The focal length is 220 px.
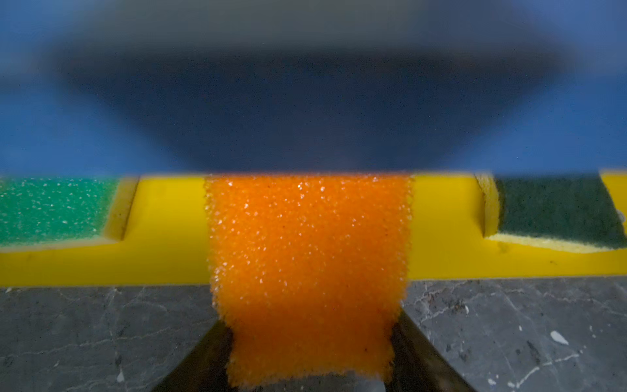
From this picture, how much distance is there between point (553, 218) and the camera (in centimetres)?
12.7

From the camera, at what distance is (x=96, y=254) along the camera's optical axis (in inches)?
5.21

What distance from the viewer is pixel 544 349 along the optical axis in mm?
127

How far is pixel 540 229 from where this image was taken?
0.13 m

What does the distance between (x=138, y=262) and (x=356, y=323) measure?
13.4 cm

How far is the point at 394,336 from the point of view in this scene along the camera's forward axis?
0.07 metres

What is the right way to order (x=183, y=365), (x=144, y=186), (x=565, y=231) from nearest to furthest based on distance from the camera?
1. (x=183, y=365)
2. (x=565, y=231)
3. (x=144, y=186)

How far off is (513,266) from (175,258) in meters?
0.21

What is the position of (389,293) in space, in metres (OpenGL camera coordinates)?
(0.024, -0.032, -0.070)

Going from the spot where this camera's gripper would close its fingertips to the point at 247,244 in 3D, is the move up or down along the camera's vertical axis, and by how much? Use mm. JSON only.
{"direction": "up", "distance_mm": 35}

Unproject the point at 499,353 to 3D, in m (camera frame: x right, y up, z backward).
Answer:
(0.107, -0.090, -0.126)

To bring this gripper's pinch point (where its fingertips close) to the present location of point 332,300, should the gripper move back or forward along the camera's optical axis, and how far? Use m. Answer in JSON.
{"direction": "back", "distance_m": 0.027}

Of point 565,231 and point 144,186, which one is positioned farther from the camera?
point 144,186

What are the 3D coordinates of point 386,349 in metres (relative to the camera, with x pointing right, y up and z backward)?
(0.024, -0.050, -0.072)

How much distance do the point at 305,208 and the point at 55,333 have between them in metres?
0.17

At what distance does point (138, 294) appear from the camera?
0.14 meters

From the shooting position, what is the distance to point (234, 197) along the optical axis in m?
0.07

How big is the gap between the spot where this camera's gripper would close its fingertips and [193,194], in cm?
10.9

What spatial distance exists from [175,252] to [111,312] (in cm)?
4.9

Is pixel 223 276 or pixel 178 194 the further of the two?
pixel 178 194

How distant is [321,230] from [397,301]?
3.5cm

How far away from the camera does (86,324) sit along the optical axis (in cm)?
12.8

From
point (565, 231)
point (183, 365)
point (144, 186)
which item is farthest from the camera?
point (144, 186)

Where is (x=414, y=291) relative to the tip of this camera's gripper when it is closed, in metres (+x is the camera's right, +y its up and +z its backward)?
(0.065, -0.011, -0.044)

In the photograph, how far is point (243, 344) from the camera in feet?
0.23

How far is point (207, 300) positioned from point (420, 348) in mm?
121

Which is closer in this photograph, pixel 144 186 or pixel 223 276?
pixel 223 276
